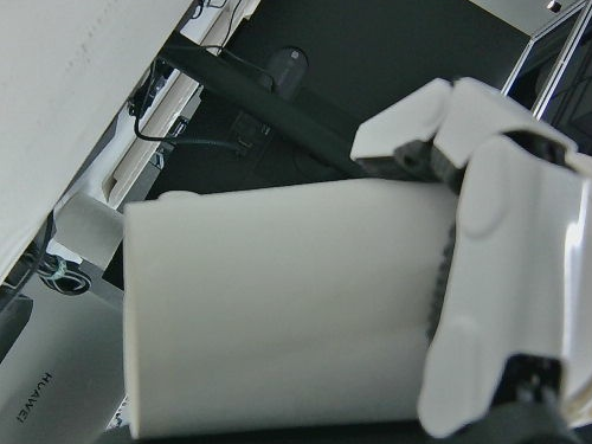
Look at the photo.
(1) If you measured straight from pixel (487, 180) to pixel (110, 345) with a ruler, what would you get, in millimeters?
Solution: ~710 mm.
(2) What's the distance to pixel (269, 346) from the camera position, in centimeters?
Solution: ~10 cm.
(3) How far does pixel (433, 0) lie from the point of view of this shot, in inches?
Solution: ~28 in.
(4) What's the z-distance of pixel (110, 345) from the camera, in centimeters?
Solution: ~72 cm.
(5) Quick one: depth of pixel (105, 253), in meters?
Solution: ~0.75 m.
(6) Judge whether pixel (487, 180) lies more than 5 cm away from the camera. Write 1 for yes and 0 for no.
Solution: 1
